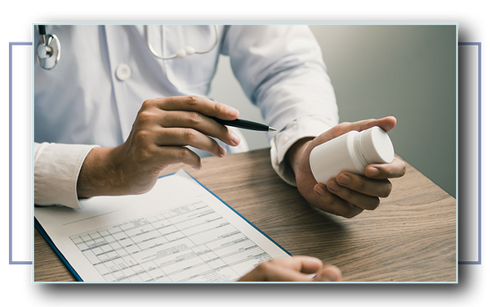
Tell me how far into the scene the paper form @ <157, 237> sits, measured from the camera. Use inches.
Approximately 19.3 in
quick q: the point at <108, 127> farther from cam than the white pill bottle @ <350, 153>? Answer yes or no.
Yes
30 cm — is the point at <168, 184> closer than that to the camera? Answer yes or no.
No
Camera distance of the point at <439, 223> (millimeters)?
Approximately 517 mm
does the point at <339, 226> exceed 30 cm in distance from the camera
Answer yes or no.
Yes
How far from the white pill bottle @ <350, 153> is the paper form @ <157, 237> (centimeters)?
Approximately 21.4 cm
